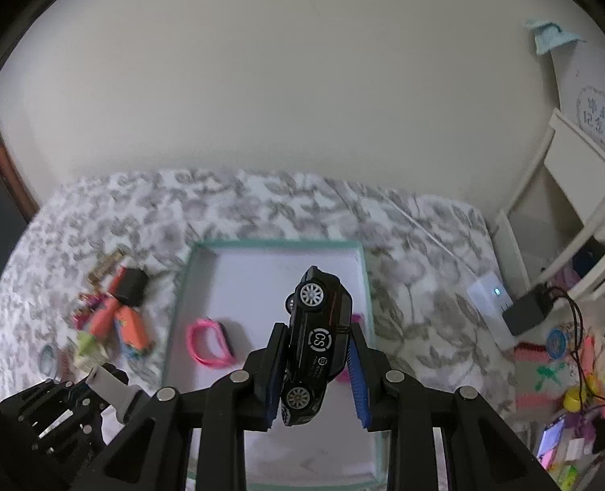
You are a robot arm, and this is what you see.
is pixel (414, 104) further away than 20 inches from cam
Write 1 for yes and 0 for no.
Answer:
0
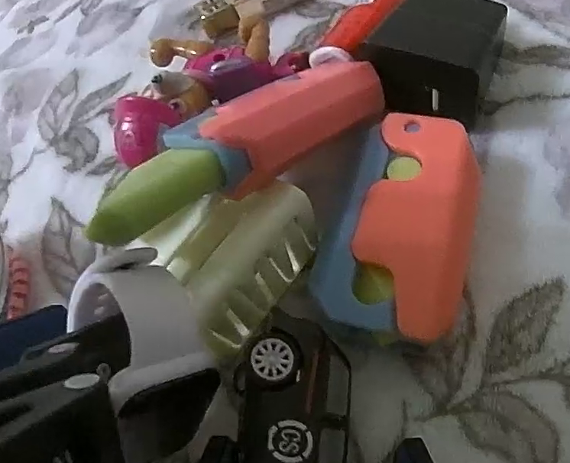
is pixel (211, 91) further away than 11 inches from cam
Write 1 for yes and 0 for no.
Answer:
0
